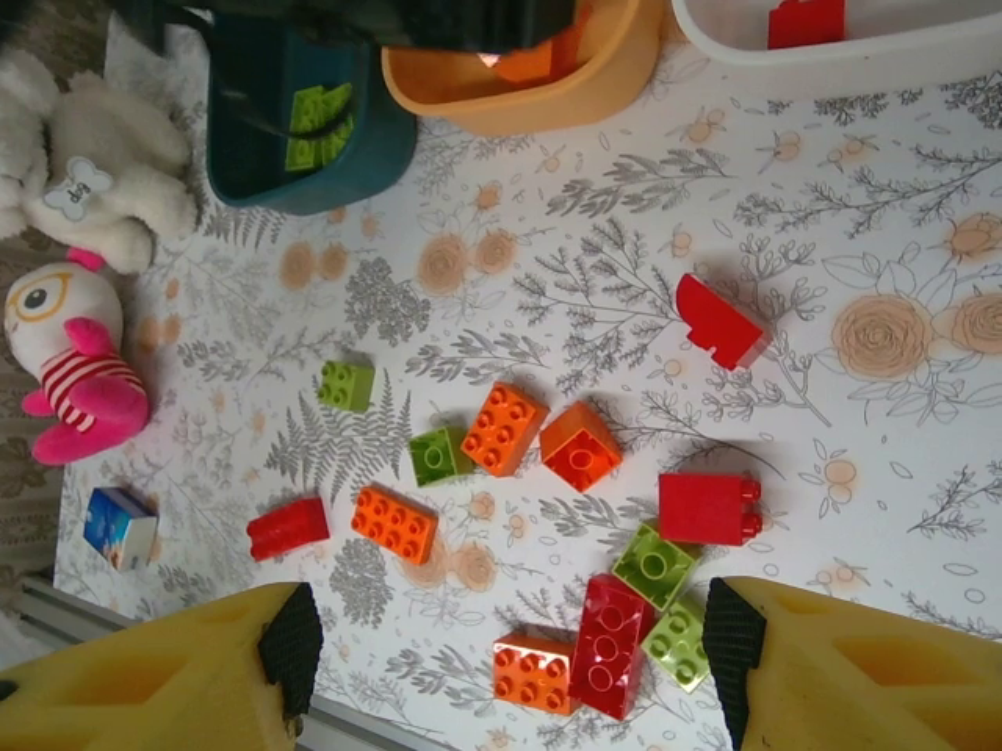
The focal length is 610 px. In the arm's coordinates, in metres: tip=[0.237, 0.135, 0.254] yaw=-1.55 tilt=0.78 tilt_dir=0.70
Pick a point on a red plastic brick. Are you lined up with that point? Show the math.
Red plastic brick: at (708, 509)
Going straight down, the gripper lands at: (768, 504)
Offset right in the image ≈ -0.021 m
Offset up in the image ≈ -0.001 m
Image right, in the arm's axes = (cos(yaw), sin(yaw)) = (cos(-1.55), sin(-1.55)) = (0.021, -1.000)
Image up, in the arm's axes = (-sin(yaw), cos(yaw)) = (1.000, 0.021)
Move = offset right × image right + offset up × image up = -0.021 × (0.021, -1.000) + (-0.001) × (1.000, 0.021) = (-0.001, 0.021) m
Target = tip + move = (0.237, 0.135) + (-0.001, 0.021) = (0.236, 0.156) m
Length of the move = √((-0.001)² + 0.021²) = 0.021 m
Lined up (within 0.02 m)? 0.021 ≥ 0.02, so no
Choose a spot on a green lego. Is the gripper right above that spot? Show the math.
Green lego: at (655, 567)
Going straight down, the gripper lands at: (768, 504)
Offset right in the image ≈ -0.053 m
Offset up in the image ≈ -0.031 m
Image right, in the arm's axes = (cos(yaw), sin(yaw)) = (cos(-1.55), sin(-1.55)) = (0.021, -1.000)
Image up, in the arm's axes = (-sin(yaw), cos(yaw)) = (1.000, 0.021)
Move = offset right × image right + offset up × image up = -0.053 × (0.021, -1.000) + (-0.031) × (1.000, 0.021) = (-0.032, 0.052) m
Target = tip + move = (0.237, 0.135) + (-0.032, 0.052) = (0.205, 0.187) m
Length of the move = √((-0.032)² + 0.052²) = 0.061 m
Lined up (within 0.02 m)? 0.061 ≥ 0.02, so no
